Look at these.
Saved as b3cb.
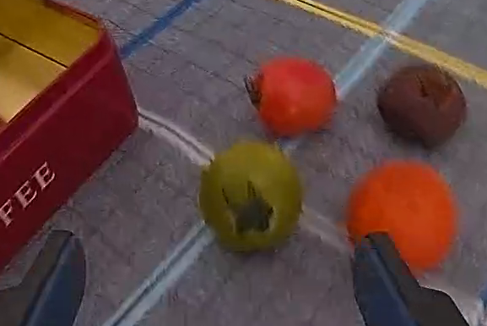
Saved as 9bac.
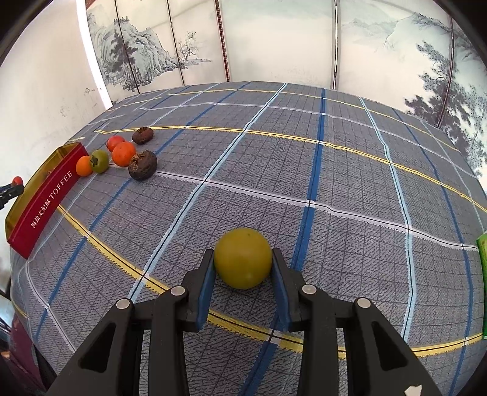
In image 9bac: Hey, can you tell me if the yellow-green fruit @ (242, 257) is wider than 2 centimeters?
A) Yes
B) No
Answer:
A
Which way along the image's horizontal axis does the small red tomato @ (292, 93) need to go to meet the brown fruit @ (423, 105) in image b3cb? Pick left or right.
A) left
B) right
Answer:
B
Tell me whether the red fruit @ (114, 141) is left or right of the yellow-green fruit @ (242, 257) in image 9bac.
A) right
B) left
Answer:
B
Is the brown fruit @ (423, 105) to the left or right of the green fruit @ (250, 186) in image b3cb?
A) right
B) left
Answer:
A
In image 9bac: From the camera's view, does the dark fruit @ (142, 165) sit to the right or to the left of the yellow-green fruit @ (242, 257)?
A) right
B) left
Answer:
B
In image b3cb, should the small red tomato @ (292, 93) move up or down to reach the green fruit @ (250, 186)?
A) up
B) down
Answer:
B
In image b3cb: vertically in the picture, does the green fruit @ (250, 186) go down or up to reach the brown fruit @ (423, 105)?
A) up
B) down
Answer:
A
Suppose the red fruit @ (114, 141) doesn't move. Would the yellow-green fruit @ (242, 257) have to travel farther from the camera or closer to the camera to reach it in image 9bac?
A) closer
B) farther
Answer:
B
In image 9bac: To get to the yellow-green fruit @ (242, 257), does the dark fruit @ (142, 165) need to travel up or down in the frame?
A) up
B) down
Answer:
B
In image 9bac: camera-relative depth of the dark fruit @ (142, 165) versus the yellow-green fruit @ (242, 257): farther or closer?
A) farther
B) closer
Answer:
A
